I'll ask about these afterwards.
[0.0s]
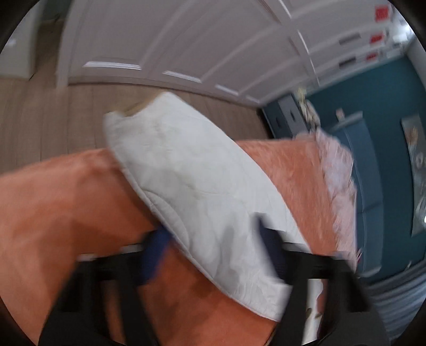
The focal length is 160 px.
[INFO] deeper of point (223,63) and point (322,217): point (223,63)
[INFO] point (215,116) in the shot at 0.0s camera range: 109 cm
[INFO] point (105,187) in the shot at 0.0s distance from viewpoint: 9 cm
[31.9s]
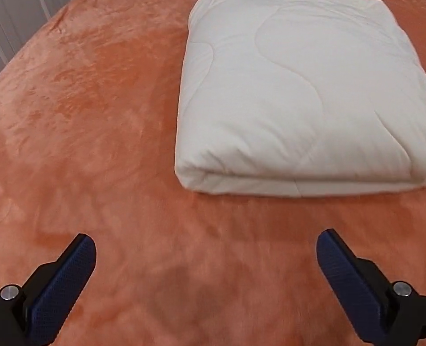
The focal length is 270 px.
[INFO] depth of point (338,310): 18 cm
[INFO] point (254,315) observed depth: 18 cm
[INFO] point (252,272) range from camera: 20 cm
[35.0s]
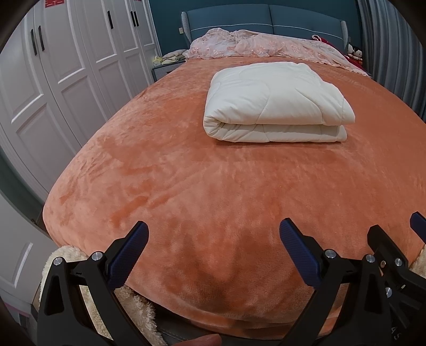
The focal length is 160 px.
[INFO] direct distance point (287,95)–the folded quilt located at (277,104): 2 cm
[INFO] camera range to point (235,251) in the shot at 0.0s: 12 cm
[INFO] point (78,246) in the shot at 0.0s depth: 7 cm
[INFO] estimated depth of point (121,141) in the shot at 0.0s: 10 cm
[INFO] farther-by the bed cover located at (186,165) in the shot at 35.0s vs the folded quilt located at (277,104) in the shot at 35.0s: 5 cm
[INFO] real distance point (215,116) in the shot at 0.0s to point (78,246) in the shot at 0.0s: 112 cm
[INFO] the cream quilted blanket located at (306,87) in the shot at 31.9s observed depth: 18 cm
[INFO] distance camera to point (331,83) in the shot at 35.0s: 51 cm
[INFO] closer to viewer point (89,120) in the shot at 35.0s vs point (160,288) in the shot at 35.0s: point (160,288) in the shot at 35.0s
